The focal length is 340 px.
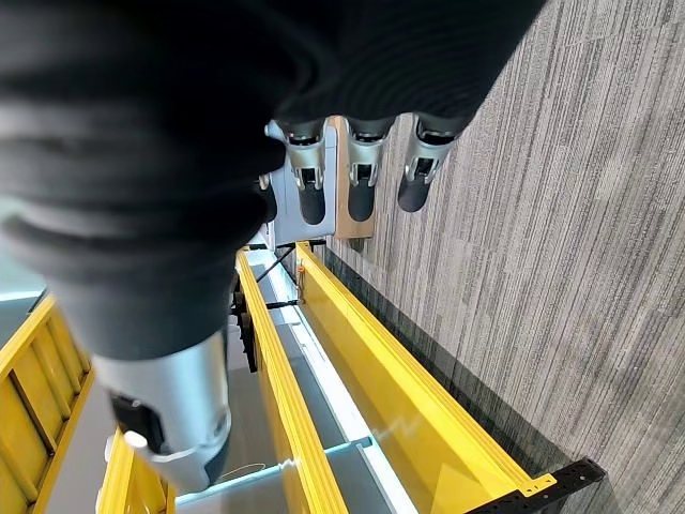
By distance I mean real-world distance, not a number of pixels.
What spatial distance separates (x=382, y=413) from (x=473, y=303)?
43.6 centimetres

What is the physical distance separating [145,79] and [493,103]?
82.7 centimetres

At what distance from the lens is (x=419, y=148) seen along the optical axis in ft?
0.443

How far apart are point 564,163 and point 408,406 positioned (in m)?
0.625

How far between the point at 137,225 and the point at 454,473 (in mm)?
834

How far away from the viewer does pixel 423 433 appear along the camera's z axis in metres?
0.804

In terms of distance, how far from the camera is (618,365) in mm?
550

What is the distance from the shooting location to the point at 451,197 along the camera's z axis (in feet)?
2.767

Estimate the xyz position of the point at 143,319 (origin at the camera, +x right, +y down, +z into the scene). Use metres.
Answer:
(-0.031, 0.008, 0.057)

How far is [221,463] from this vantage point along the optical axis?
0.083m

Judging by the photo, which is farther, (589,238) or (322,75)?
(589,238)

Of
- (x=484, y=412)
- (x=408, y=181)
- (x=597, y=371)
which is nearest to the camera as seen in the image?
(x=408, y=181)

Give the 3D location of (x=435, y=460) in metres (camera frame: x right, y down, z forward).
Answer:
(0.247, 0.427, 0.772)

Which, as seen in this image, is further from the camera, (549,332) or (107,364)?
(549,332)

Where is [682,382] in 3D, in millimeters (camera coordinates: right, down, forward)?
(507, 156, 474)

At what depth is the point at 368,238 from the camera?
1.236 m

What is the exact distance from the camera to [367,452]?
4.549 feet

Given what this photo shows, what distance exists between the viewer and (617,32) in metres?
0.491

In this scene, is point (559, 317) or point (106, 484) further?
point (559, 317)

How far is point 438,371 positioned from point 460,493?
321 millimetres

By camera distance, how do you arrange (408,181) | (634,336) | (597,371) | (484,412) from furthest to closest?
(484,412) → (597,371) → (634,336) → (408,181)

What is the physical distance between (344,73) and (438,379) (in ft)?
3.322

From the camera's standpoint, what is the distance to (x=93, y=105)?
0.137 ft
